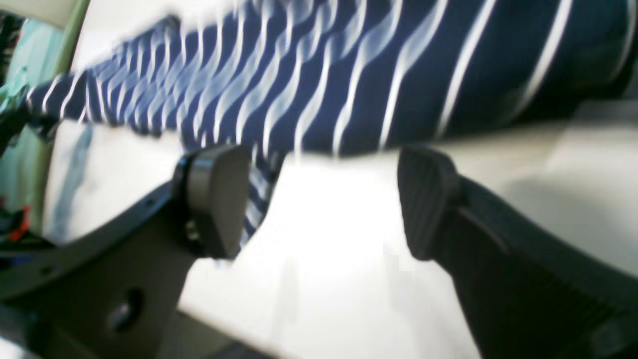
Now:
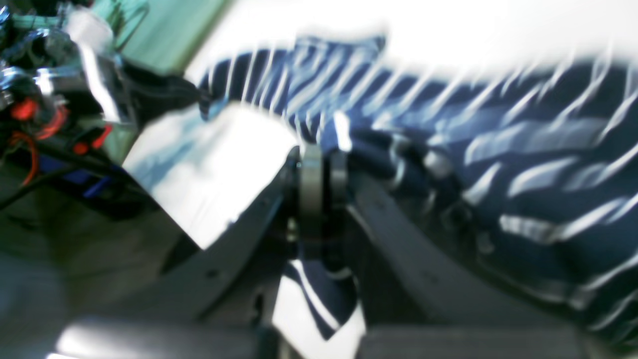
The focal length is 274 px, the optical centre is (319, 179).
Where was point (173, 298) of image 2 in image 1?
on the gripper
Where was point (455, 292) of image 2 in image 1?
on the gripper
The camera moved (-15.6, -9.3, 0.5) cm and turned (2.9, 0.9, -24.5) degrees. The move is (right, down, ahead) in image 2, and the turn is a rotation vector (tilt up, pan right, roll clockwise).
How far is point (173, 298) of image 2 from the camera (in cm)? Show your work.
In image 1: it moves with the camera, so can't triangulate
Depth: about 5.1 cm
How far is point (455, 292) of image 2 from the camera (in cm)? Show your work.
In image 1: it moves with the camera, so can't triangulate
Depth: about 5.2 cm
